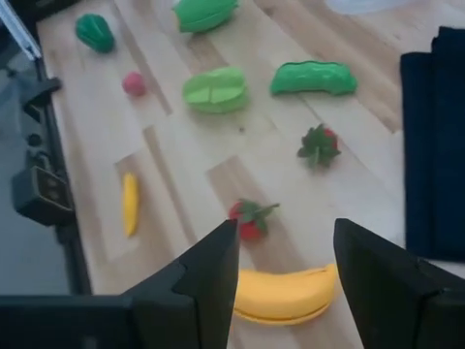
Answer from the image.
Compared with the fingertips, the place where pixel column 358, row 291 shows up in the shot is lower.
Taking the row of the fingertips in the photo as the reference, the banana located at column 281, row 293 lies below it.
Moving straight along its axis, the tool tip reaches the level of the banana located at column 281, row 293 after 3.4 inches.
